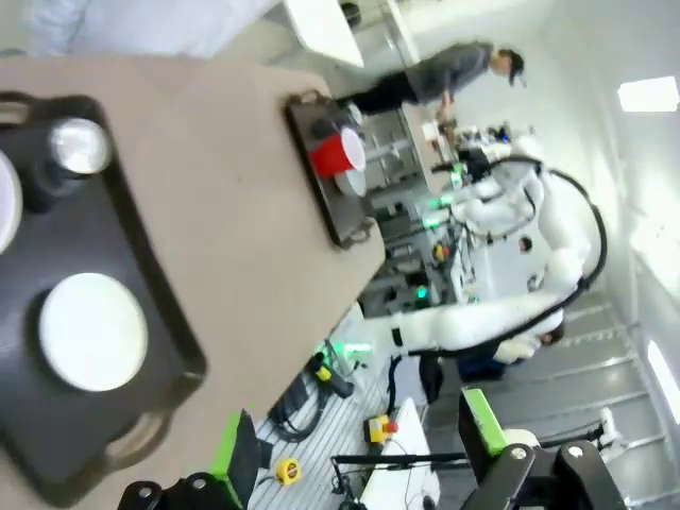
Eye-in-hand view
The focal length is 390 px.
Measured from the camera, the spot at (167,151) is 20 in away.
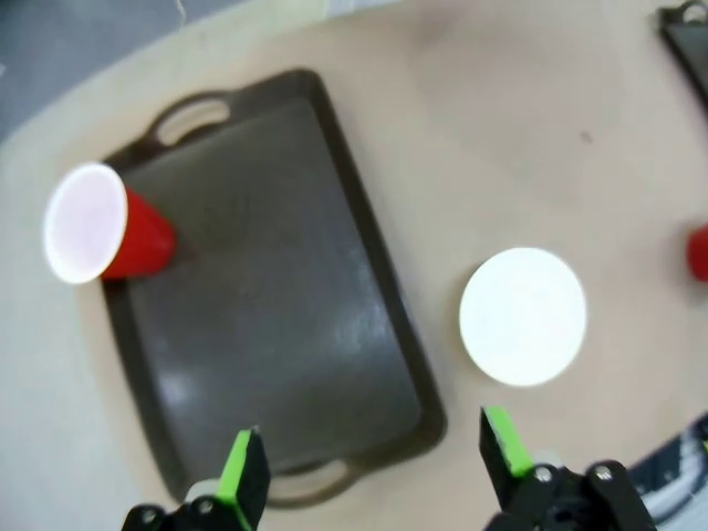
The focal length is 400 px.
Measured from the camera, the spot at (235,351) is 14 in away.
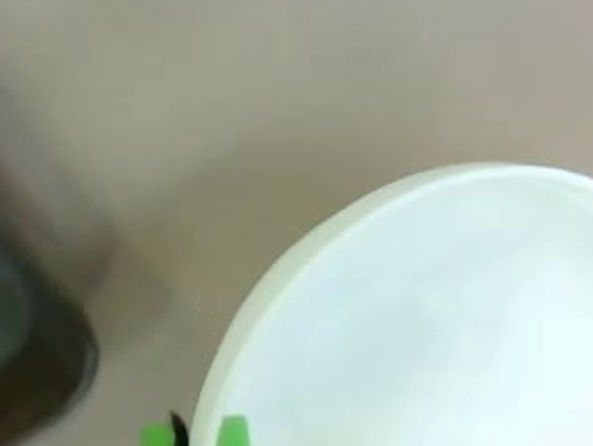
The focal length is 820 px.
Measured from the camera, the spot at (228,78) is 10 in away.
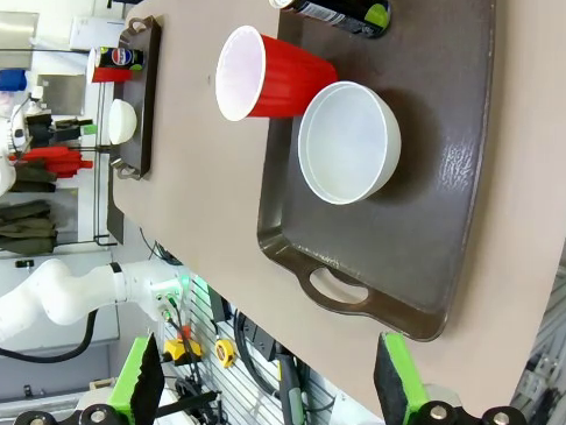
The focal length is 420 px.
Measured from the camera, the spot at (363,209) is 17 in away.
